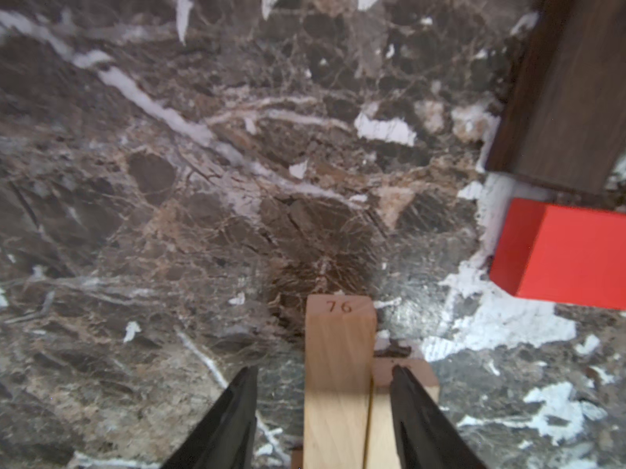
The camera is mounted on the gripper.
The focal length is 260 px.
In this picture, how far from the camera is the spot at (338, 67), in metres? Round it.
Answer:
0.08 metres.
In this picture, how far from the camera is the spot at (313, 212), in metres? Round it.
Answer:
0.09 metres.
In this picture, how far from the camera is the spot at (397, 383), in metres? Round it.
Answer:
0.09 metres.
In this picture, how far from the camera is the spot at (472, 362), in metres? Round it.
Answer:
0.11 metres.
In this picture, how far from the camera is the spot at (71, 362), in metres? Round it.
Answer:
0.12 metres.
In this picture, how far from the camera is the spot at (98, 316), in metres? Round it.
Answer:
0.11 metres.
